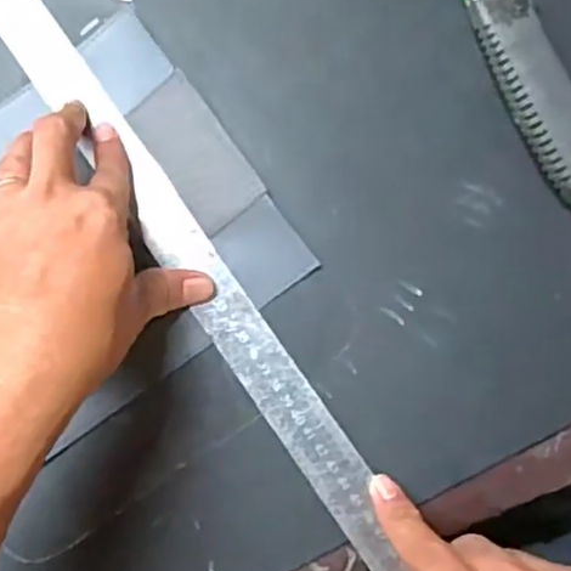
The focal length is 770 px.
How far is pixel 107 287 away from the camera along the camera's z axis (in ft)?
1.03

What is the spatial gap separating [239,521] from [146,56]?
25.0cm

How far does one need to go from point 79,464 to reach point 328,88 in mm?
237

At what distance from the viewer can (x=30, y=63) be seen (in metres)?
0.42

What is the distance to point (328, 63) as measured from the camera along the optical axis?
0.42m

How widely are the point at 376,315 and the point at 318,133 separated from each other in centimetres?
10.0

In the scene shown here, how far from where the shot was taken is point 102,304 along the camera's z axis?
0.31 meters

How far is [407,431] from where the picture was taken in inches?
15.33

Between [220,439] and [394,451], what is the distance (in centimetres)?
8.7

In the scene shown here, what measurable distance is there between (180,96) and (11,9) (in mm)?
111

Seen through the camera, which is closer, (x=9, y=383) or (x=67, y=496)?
(x=9, y=383)

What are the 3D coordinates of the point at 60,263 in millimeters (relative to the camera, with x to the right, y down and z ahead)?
(-94, -9, 311)

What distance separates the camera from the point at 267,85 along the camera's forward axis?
413 mm

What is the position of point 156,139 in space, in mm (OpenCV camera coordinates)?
(-70, -78, 409)

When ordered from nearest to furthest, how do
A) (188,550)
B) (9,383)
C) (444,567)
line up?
(9,383) → (444,567) → (188,550)

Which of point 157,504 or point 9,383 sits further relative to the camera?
point 157,504

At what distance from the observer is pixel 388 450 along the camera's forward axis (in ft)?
1.27

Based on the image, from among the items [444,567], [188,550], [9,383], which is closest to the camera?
[9,383]

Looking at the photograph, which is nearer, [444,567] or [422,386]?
[444,567]

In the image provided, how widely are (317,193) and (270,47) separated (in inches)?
3.30

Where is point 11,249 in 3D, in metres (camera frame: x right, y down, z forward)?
(-0.117, -0.015, 0.317)

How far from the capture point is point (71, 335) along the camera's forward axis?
294mm

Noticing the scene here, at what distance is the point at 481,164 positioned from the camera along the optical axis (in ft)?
1.33
